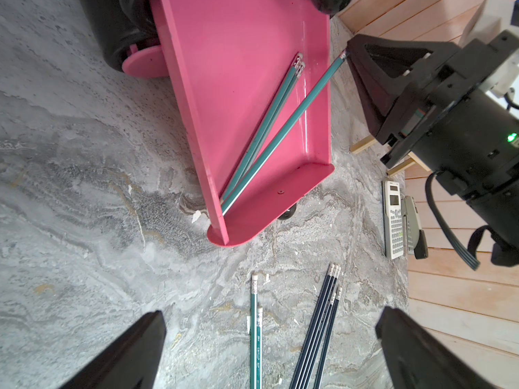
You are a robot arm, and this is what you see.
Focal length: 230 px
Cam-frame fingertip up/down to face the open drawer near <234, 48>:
up
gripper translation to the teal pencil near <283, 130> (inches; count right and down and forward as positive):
[+0.4, -1.5, +5.6]
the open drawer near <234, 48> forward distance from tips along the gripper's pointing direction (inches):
6.0
